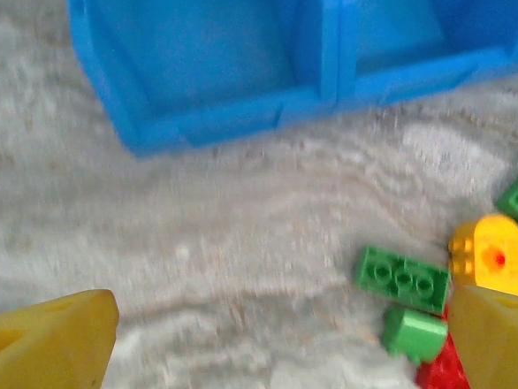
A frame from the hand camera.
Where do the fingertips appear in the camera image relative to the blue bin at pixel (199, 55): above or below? below
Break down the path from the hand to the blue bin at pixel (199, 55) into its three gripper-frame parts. 2.9 in left / 1.4 in up / 10.1 in forward
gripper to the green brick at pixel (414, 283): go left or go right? right
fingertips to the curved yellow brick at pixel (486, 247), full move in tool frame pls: 6.0 in right / 3.3 in down / 5.4 in forward
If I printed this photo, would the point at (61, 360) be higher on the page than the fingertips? no
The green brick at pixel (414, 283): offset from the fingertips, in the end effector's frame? 3.9 in right / 4.3 in down / 5.0 in forward
